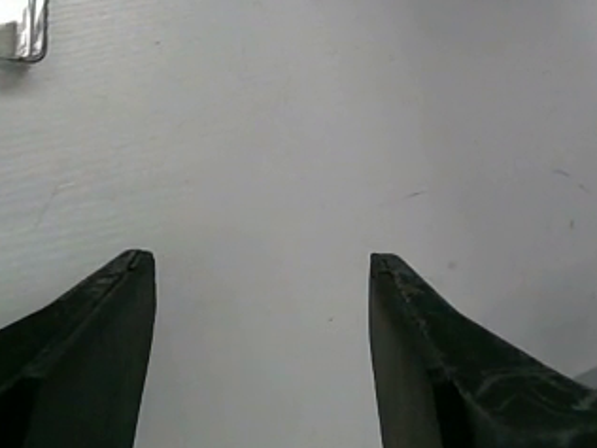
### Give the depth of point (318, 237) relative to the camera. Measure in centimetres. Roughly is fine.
Point (318, 237) sits about 42 cm away.

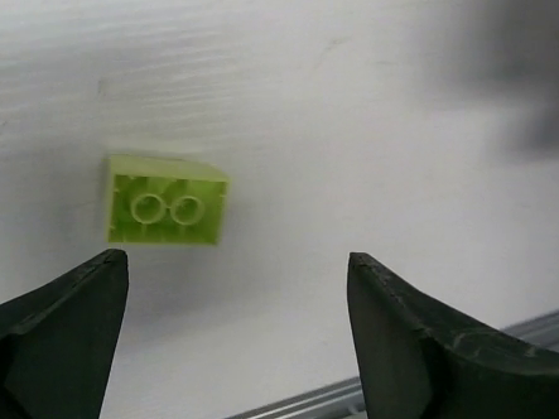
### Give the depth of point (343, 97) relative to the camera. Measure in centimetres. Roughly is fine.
Point (343, 97) sits about 23 cm away.

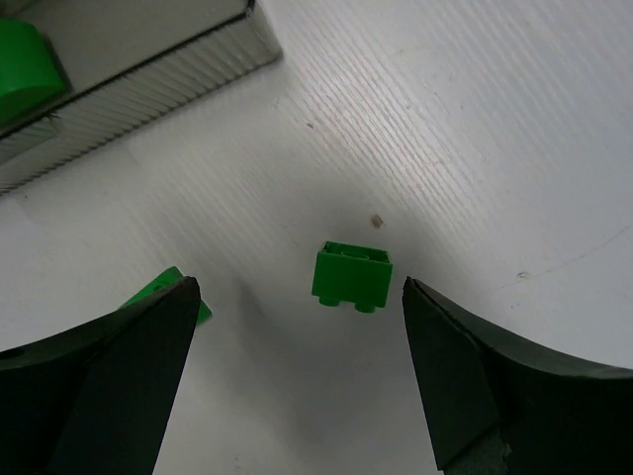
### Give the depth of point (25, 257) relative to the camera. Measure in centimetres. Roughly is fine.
Point (25, 257) sits about 21 cm away.

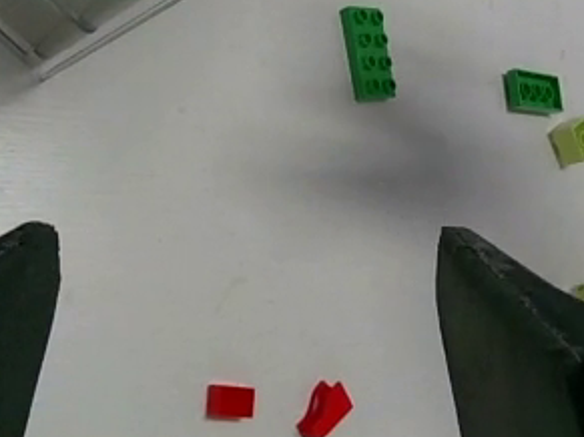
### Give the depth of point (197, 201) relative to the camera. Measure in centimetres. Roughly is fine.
Point (197, 201) sits about 44 cm away.

